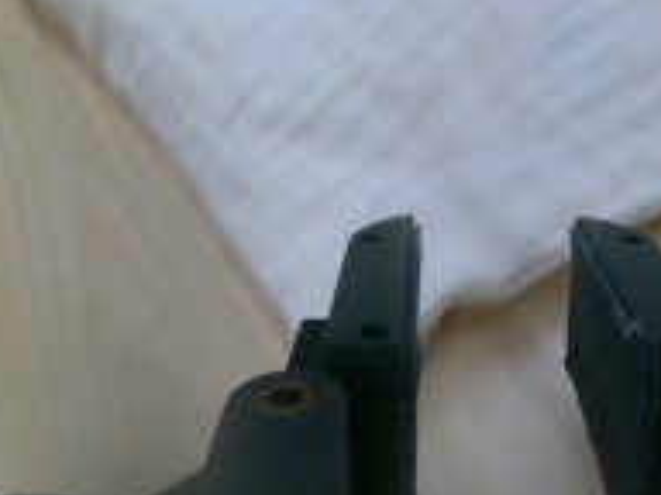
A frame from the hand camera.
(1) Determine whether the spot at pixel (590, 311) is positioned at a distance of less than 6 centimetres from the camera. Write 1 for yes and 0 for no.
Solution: 0
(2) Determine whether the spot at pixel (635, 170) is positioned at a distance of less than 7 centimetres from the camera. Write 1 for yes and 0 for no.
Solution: 0
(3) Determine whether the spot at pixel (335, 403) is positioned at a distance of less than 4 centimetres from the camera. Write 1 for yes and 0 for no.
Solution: 0
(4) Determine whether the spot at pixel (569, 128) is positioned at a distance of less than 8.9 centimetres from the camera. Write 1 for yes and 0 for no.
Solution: 0
